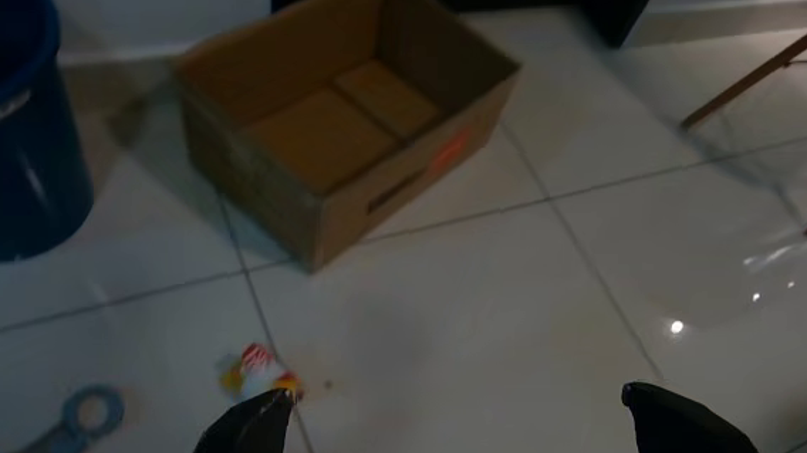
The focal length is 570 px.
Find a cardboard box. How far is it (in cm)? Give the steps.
Position in the image: (357, 100)
Edge pixels: (219, 186), (449, 13)
Span in the image = √((449 − 219)² + (186 − 13)²) = 288 px
Physical span ≈ 48.1 cm
Depth = focal length × physical span ÷ span in the image = 570 × 48.1 ÷ 288 = 95.2 cm
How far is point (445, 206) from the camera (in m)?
1.01
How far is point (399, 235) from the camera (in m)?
0.96
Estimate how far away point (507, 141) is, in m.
1.11
